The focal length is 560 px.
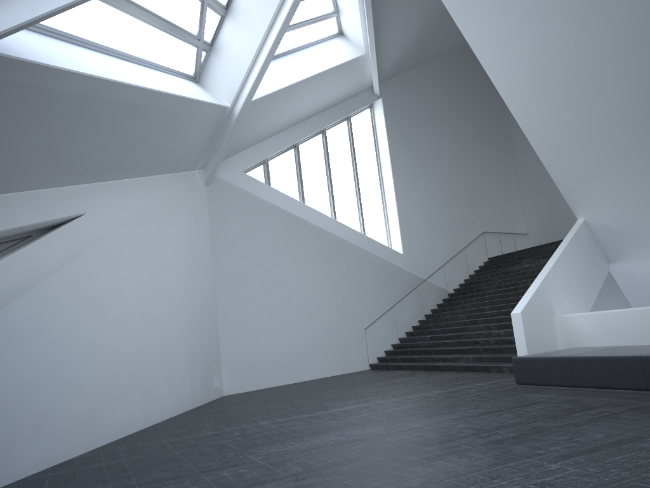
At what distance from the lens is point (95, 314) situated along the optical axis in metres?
8.85

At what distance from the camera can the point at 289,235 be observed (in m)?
16.8

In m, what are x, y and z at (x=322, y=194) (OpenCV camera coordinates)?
(-0.10, -1.64, 18.79)

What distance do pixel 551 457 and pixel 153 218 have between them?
8910mm

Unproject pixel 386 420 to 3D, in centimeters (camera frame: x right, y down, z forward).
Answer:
(87, 248, 791)

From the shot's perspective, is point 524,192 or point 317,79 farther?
point 524,192

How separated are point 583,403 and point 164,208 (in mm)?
8828

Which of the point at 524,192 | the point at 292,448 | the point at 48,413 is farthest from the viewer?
the point at 524,192

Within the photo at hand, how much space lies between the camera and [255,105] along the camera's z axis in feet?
48.6

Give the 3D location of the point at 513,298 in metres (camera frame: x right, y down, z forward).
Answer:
(5.51, 1.61, 16.48)

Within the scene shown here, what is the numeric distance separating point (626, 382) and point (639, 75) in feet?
21.5

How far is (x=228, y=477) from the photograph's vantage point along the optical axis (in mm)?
5610

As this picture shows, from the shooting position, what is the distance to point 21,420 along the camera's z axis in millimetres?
6864

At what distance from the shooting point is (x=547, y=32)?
37.3 feet

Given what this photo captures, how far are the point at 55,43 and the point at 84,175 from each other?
7.21 feet

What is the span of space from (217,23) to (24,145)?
6.77m

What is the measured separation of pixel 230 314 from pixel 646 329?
31.8ft

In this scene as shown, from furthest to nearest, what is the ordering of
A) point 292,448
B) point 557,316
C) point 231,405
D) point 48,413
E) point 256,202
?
point 256,202
point 557,316
point 231,405
point 48,413
point 292,448

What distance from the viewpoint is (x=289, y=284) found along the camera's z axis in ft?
53.9

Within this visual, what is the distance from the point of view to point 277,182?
1766 centimetres

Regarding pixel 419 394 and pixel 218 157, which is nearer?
pixel 419 394

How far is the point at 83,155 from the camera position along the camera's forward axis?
346 inches

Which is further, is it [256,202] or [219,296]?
[256,202]
